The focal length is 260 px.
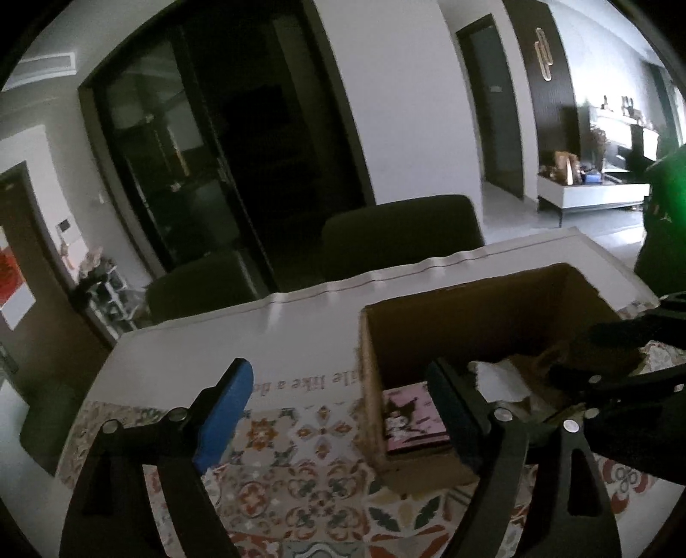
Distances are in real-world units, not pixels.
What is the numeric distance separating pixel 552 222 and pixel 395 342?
8.322 ft

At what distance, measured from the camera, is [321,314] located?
0.497 metres

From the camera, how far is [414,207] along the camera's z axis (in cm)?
54.5

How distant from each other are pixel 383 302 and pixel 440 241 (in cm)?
37.2

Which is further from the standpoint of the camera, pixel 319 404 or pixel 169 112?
pixel 169 112

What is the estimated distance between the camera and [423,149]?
1112 millimetres

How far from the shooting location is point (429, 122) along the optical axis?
1.031m

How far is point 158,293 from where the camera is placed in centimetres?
64.3

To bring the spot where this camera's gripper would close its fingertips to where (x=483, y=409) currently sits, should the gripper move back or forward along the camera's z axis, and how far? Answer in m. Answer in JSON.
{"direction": "back", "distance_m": 0.056}

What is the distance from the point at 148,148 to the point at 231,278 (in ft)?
4.329

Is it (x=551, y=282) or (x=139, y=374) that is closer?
(x=551, y=282)

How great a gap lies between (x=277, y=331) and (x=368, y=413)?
362 mm

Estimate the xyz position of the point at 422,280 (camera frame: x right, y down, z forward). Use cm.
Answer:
(15.9, -2.2, 49.4)

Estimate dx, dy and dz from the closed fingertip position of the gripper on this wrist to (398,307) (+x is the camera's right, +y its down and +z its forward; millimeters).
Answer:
(54, -21, 107)

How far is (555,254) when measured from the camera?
0.427 metres

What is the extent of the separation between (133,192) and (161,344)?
1.354m

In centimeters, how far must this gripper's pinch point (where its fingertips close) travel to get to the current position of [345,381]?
24.8

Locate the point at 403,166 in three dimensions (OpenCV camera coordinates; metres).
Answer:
(0.309, -0.616, 1.165)

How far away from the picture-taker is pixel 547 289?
21.7cm

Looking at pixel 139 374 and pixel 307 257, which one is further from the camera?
pixel 307 257

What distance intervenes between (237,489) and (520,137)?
10.316ft

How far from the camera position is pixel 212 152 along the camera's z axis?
1176 mm

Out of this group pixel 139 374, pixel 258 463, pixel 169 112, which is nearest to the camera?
pixel 258 463

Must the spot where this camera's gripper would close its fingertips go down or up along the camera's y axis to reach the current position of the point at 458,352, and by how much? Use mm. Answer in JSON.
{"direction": "down", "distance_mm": 34}

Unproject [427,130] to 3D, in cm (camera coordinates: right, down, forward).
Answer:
(42.1, -78.0, 105.5)

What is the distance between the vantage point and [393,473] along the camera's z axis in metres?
0.134

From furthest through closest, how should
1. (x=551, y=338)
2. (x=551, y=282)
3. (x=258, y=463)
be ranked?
(x=258, y=463) > (x=551, y=338) > (x=551, y=282)
